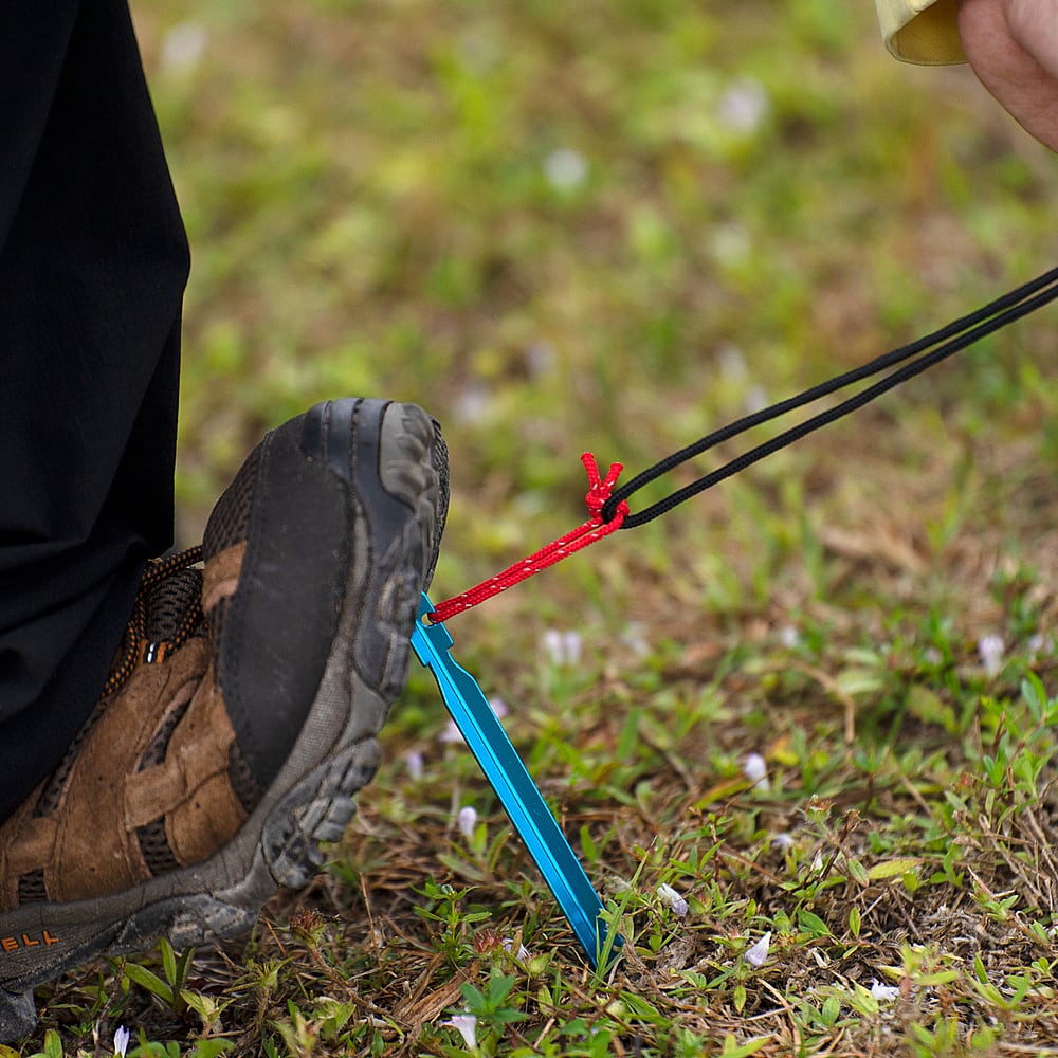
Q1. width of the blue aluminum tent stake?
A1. 13 millimetres

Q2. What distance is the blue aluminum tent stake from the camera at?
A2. 665 millimetres

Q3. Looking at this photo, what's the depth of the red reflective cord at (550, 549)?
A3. 694 millimetres

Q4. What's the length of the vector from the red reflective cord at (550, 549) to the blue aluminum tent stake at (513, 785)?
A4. 90 millimetres

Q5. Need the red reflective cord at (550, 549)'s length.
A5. 91 millimetres

